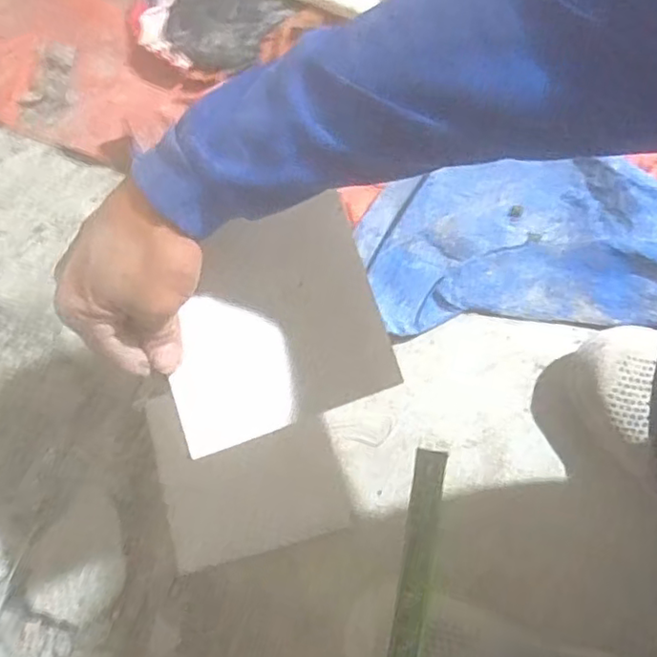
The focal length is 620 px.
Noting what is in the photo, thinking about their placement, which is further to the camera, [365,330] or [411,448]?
[411,448]

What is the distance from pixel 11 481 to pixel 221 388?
0.921 feet

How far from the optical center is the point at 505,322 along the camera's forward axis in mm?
559

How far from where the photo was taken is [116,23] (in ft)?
2.000

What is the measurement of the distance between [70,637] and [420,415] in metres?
0.343

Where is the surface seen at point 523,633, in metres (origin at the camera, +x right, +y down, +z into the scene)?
(0.163, 0.252, 0.517)

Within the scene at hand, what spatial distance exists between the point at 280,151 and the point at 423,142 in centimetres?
7.2

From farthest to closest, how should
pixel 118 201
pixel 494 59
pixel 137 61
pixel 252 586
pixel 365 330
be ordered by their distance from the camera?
pixel 137 61, pixel 252 586, pixel 365 330, pixel 118 201, pixel 494 59

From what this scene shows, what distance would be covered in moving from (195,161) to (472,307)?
0.328 metres

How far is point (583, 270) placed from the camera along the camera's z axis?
0.544 metres

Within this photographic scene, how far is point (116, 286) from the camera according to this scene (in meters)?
0.320

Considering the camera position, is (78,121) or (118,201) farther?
(78,121)

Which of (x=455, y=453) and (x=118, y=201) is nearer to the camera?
(x=118, y=201)

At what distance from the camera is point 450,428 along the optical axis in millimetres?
553

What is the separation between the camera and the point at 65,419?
568mm

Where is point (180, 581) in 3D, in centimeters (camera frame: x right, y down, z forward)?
(-12.3, 21.1, 54.6)

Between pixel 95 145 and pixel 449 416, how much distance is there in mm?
417

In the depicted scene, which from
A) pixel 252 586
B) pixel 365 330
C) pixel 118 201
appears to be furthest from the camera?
pixel 252 586

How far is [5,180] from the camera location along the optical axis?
23.80 inches

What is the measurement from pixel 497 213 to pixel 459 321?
10.6 cm

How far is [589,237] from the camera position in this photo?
1.792 feet

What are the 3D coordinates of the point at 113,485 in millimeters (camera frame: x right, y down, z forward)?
(-182, 133, 557)

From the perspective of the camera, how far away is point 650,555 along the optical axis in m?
0.535
